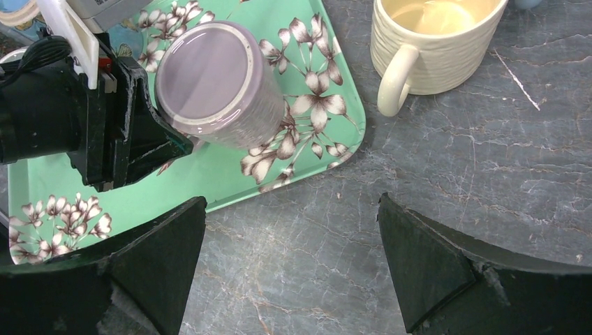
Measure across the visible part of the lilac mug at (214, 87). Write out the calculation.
True size ≈ 11.7 cm
Endpoints: (185, 33), (249, 149)
Size in pixels = √((249 - 185)² + (149 - 33)²) = 132 px
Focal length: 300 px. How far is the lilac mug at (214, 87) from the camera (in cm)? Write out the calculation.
Distance = focal length × true size / size in pixels = 300 × 11.7 / 132 = 26.6 cm
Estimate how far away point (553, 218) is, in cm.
23.8
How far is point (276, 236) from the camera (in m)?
0.30
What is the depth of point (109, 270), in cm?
7.2
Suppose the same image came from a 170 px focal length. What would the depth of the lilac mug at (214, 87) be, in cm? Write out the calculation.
Distance = focal length × true size / size in pixels = 170 × 11.7 / 132 = 15.1 cm
